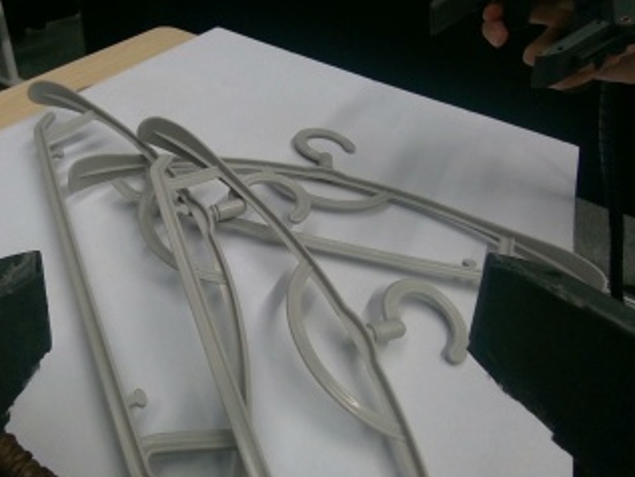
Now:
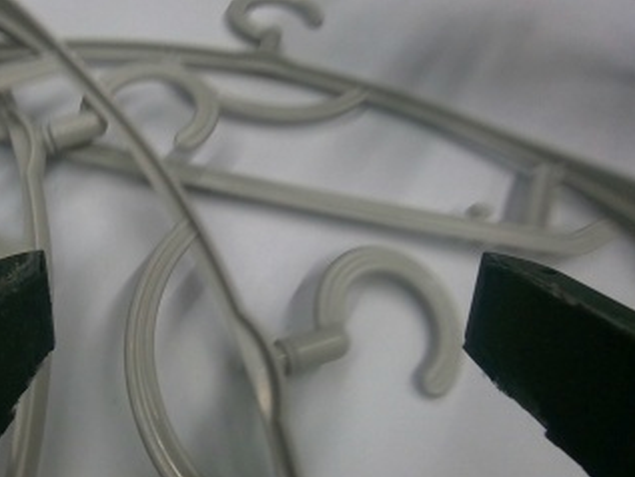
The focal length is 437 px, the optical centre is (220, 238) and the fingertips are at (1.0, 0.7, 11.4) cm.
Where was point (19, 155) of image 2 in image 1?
[200, 223]
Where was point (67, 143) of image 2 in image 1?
[223, 217]
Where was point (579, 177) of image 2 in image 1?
[523, 246]
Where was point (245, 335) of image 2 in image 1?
[349, 321]
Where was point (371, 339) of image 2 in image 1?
[414, 333]
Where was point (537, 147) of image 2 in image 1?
[497, 228]
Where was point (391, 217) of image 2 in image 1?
[418, 264]
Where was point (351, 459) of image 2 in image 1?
[414, 394]
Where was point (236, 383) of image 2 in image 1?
[344, 351]
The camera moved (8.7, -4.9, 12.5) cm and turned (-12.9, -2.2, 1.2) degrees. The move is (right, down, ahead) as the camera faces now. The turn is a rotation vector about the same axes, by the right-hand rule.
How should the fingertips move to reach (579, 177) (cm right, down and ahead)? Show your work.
In image 1: (523, 246)
Lens distortion: small
With the camera's turn undone = (523, 246) rotated by (12.9, 2.2, -1.2) degrees = (555, 138)
Parallax in y = 138 − 177 = -39 px
Pixels from centre = 138 − 238 = -100 px
Depth = (focal length × move down − pixels from centre × move ahead) ÷ parallax = (437 × (-4.9) − (-100) × 12.5) ÷ (-39) = (-2141.3 − (-1250)) ÷ (-39) = -891.3 ÷ (-39) = 22.9 cm
Right of the camera ≈ 19.1 cm
Down from the camera ≈ -3.3 cm
Offset = (right, down, depth) − fingertips = (19.1, -3.3, 22.9) − (1.0, 0.7, 11.4) = (18.1, -4.0, 11.5) cm
Between the fingers? no
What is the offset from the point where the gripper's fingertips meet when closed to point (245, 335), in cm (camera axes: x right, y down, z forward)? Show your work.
In image 1: (349, 321)
Lens distortion: small
With the camera's turn undone = (349, 321) rotated by (12.9, 2.2, -1.2) degrees = (366, 219)
Parallax in x = 366 − 245 = 121 px
Pixels from centre = 366 − 220 = 146 px
Depth = (focal length × move right − pixels from centre × move ahead) ÷ parallax = (437 × 8.7 − 146 × 12.5) ÷ 121 = (3801.9 − 1825) ÷ 121 = 1976.9 ÷ 121 = 16.3 cm
Right of the camera = (x − centre x) × depth ÷ focal length = (245 − 220) × 16.3 ÷ 437 = 0.9 cm
Down from the camera = (y − centre y) × depth ÷ focal length = (335 − 238) × 16.3 ÷ 437 = 3.6 cm
Offset = (right, down, depth) − fingertips = (0.9, 3.6, 16.3) − (1.0, 0.7, 11.4) = (-0.1, 2.9, 4.9) cm
Between the fingers? no
